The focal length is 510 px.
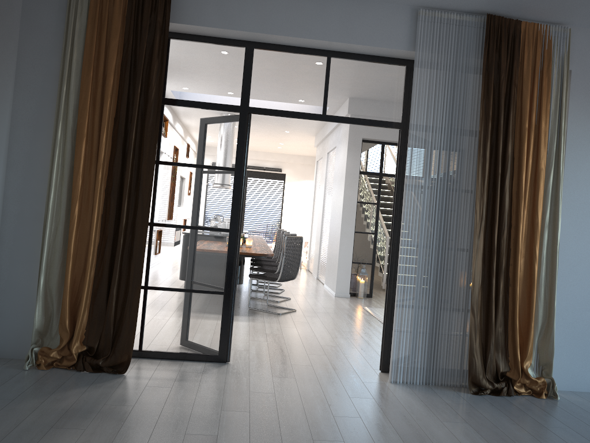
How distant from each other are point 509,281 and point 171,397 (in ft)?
9.07

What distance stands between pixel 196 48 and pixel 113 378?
267cm

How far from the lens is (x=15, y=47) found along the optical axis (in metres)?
3.90

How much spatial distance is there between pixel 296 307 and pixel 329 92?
374 centimetres

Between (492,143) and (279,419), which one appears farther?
(492,143)

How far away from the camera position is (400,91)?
4.42 meters

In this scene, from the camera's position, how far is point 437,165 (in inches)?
164

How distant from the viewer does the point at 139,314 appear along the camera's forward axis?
4.20 m

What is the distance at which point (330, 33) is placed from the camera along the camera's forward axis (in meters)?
4.15

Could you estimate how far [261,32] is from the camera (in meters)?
4.10

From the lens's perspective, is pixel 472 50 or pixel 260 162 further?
pixel 260 162

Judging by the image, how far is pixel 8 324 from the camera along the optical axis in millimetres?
3898

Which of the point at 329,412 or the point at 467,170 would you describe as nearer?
the point at 329,412

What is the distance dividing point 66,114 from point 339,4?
7.62 feet

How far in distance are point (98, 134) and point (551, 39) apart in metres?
3.76

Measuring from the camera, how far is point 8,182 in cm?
391

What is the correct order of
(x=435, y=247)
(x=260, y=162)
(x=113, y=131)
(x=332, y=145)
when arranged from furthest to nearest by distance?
(x=260, y=162)
(x=332, y=145)
(x=435, y=247)
(x=113, y=131)

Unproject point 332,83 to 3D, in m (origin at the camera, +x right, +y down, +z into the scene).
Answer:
(0.32, -1.07, 4.37)

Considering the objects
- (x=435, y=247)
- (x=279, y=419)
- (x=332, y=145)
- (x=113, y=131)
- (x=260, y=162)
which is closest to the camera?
(x=279, y=419)

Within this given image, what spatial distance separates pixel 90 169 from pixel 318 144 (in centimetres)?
880

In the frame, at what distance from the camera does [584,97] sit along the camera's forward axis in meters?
4.34

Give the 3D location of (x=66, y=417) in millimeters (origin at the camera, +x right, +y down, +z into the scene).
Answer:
(-1311, 1199, 2931)

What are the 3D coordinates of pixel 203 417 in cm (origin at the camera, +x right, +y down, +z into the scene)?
(-56, 127, 309)
